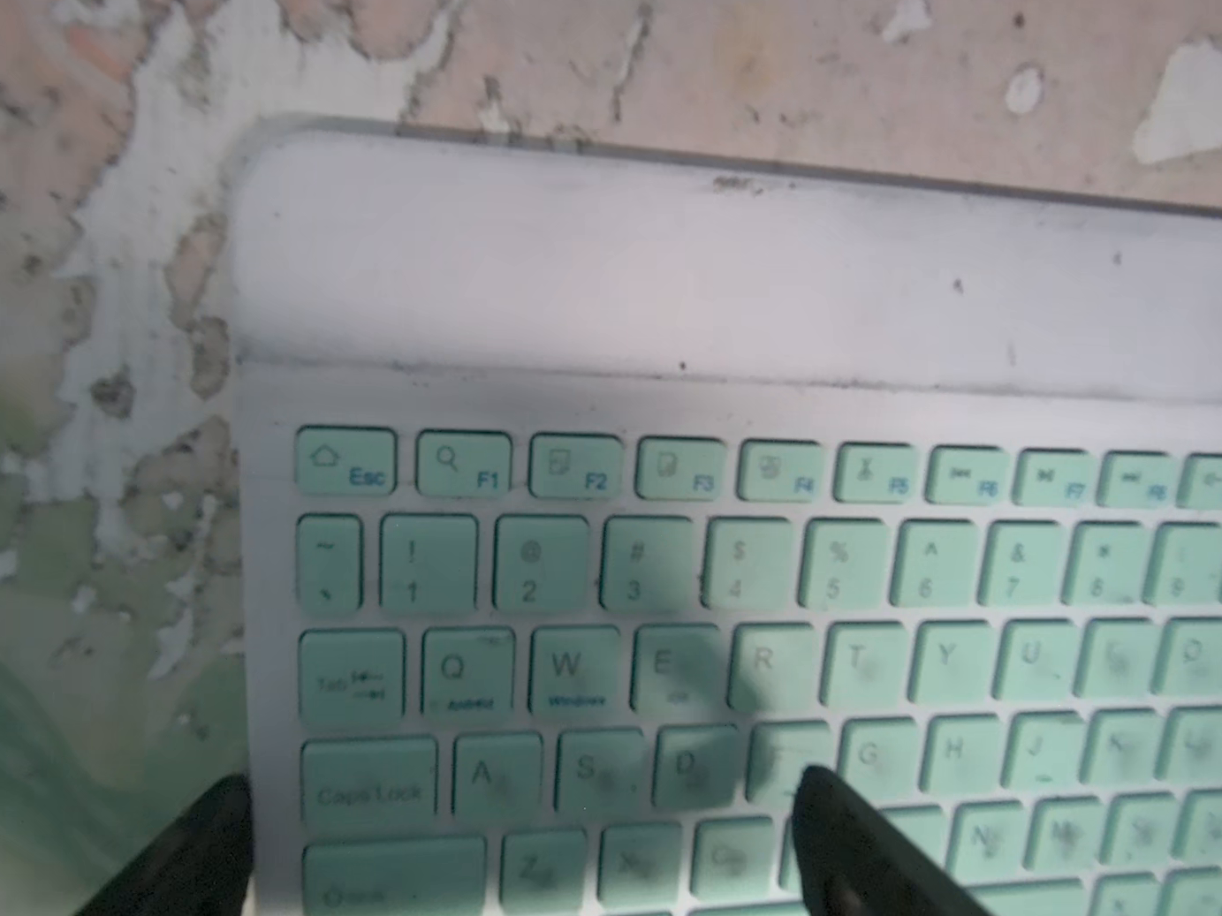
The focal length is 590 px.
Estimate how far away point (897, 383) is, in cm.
9.0
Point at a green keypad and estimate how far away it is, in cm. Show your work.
Pixel: (846, 548)
Edges: (840, 612), (851, 519)
Span in pixels = √((851 - 840)² + (612 - 519)²) = 94 px
Physical span ≈ 1.4 cm
Depth = focal length · physical span / span in pixels = 590 · 1.4 / 94 = 8.8 cm
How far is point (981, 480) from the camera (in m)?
0.093
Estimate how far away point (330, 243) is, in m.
0.079
